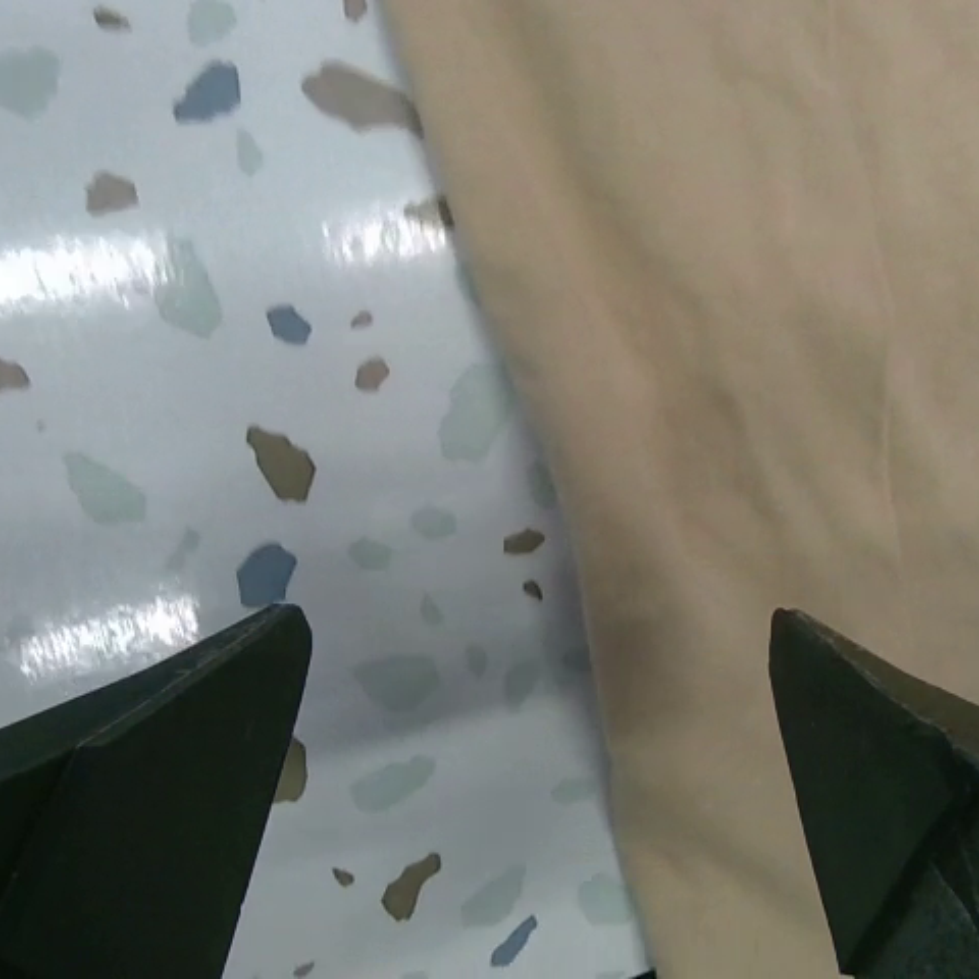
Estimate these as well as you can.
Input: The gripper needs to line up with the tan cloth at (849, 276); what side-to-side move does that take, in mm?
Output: Right 80 millimeters.
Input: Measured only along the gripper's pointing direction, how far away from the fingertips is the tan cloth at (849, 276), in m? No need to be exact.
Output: 0.10 meters.
